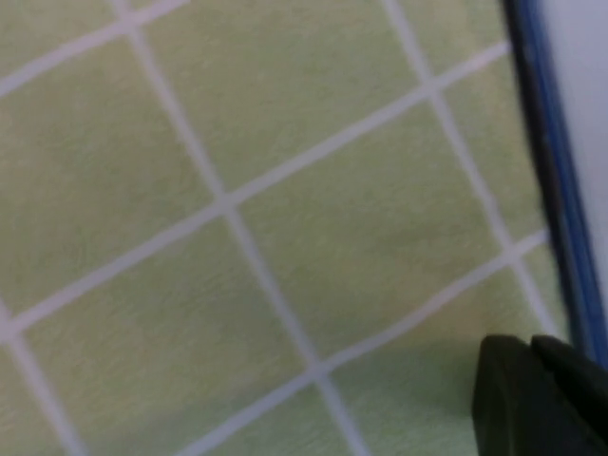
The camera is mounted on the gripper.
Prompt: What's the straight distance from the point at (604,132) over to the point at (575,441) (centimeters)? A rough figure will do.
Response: About 11 cm.

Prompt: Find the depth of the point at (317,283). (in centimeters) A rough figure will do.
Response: About 14 cm.

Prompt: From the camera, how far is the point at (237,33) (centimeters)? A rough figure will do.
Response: About 14 cm.

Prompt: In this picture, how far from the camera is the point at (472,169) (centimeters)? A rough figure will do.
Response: About 15 cm.

